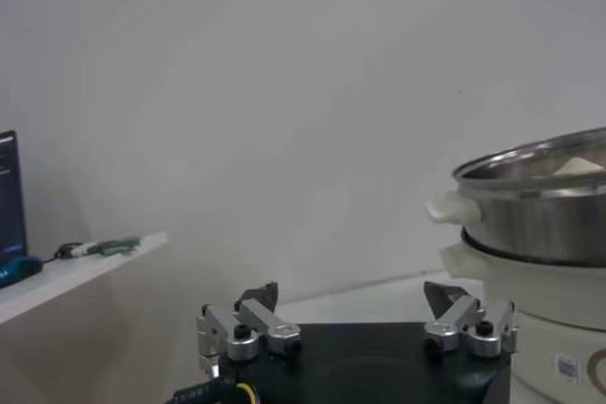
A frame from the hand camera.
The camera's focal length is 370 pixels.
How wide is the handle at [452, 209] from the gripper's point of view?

5.6 cm

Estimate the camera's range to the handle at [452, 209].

36.4 cm

